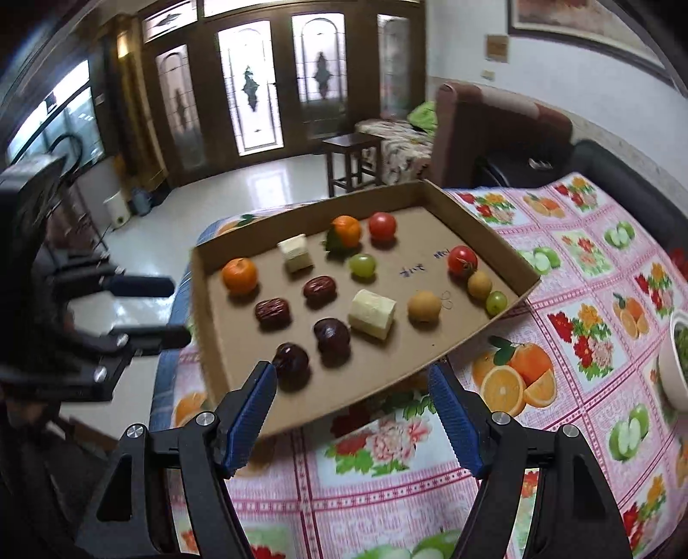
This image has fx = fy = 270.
After turning the picture upside down, would the red tomato at pixel 381,224 end up nearer the bottom edge than the dark fruit at pixel 290,360?
yes

If the dark fruit at pixel 290,360 and the red tomato at pixel 381,224 were towed in a line straight toward the camera, would the dark fruit at pixel 290,360 be in front?
yes

